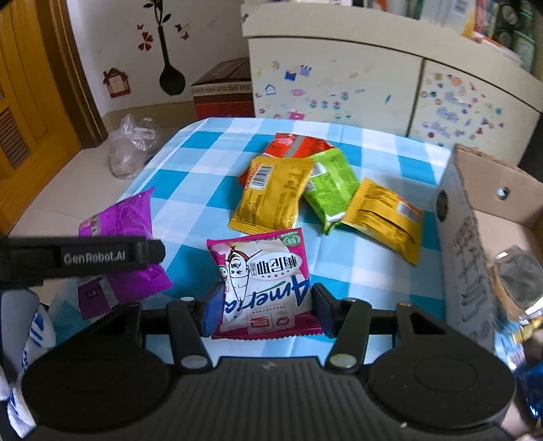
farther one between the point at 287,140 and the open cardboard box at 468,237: point at 287,140
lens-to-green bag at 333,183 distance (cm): 24.7
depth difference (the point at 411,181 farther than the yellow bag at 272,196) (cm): 5.0
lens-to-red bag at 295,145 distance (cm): 29.0
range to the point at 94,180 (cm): 82.0
